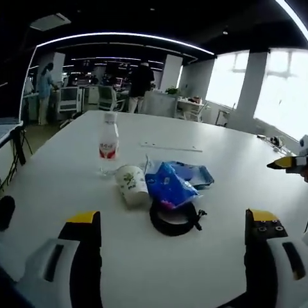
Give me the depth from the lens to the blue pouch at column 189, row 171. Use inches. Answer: roughly 17.1 inches
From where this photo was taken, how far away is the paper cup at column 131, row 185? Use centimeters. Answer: roughly 28.1 centimeters
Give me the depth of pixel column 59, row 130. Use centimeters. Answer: roughly 234.0 centimeters
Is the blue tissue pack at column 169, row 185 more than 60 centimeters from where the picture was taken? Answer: nope
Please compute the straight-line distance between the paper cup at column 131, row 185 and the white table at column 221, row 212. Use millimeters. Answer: roughly 236 millimeters
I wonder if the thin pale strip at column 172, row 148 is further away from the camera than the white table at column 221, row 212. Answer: yep
